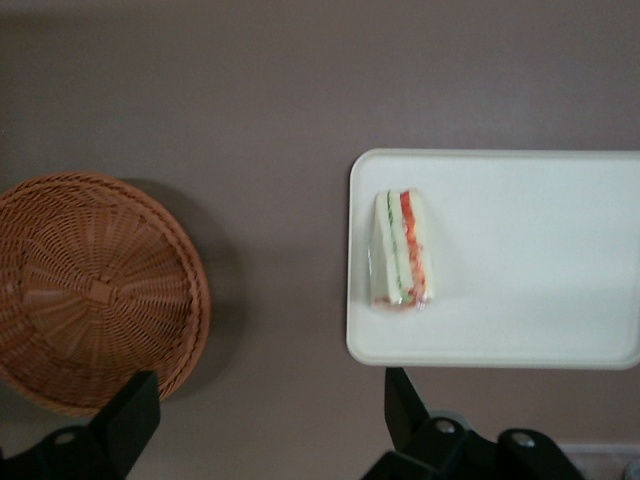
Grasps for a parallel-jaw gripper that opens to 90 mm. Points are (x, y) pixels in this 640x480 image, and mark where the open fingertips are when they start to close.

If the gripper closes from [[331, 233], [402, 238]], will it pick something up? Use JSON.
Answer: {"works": false, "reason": "finger_hits_object"}

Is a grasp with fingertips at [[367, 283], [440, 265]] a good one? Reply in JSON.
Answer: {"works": true}

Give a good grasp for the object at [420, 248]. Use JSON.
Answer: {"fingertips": [[367, 261], [437, 237]]}

